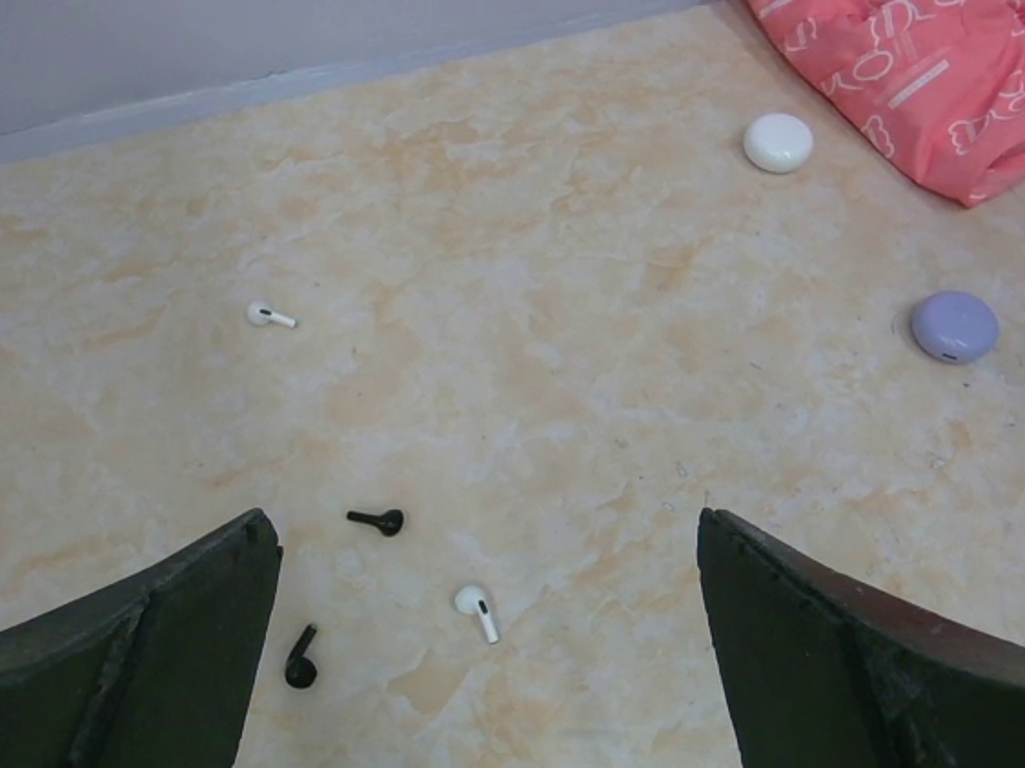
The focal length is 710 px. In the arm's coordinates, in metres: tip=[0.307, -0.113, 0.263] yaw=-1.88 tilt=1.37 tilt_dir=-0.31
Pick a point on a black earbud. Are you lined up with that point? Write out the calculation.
Black earbud: at (299, 668)
Going straight down, the gripper lands at: (498, 705)
Gap right in the picture: about -0.102 m
Gap up in the picture: about 0.017 m
Picture right, in the arm's axes = (cos(yaw), sin(yaw)) = (cos(-1.88), sin(-1.88)) = (-0.304, -0.953)
Picture up, in the arm's axes = (-sin(yaw), cos(yaw)) = (0.953, -0.304)
Move = gap right * picture right + gap up * picture up = -0.102 * (-0.304, -0.953) + 0.017 * (0.953, -0.304) = (0.047, 0.092) m
Target = tip + move = (0.307, -0.113) + (0.047, 0.092) = (0.354, -0.021) m
Distance to move = sqrt(0.047^2 + 0.092^2) = 0.103 m
Lined up (within 0.02 m)? 0.103 >= 0.02, so no
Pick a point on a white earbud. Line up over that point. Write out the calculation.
White earbud: at (472, 601)
Going straight down, the gripper lands at: (498, 705)
Gap right in the picture: about -0.013 m
Gap up in the picture: about 0.051 m
Picture right, in the arm's axes = (cos(yaw), sin(yaw)) = (cos(-1.88), sin(-1.88)) = (-0.304, -0.953)
Picture up, in the arm's axes = (-sin(yaw), cos(yaw)) = (0.953, -0.304)
Move = gap right * picture right + gap up * picture up = -0.013 * (-0.304, -0.953) + 0.051 * (0.953, -0.304) = (0.053, -0.003) m
Target = tip + move = (0.307, -0.113) + (0.053, -0.003) = (0.360, -0.116) m
Distance to move = sqrt(0.053^2 + (-0.003)^2) = 0.053 m
Lined up already (within 0.02 m)? 0.053 >= 0.02, so no
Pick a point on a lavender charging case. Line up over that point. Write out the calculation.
Lavender charging case: at (954, 323)
Going straight down, the gripper lands at: (498, 705)
Gap right in the picture: about 0.288 m
Gap up in the picture: about 0.221 m
Picture right, in the arm's axes = (cos(yaw), sin(yaw)) = (cos(-1.88), sin(-1.88)) = (-0.304, -0.953)
Picture up, in the arm's axes = (-sin(yaw), cos(yaw)) = (0.953, -0.304)
Move = gap right * picture right + gap up * picture up = 0.288 * (-0.304, -0.953) + 0.221 * (0.953, -0.304) = (0.123, -0.342) m
Target = tip + move = (0.307, -0.113) + (0.123, -0.342) = (0.430, -0.455) m
Distance to move = sqrt(0.123^2 + (-0.342)^2) = 0.363 m
Lined up already (within 0.02 m)? 0.363 >= 0.02, so no
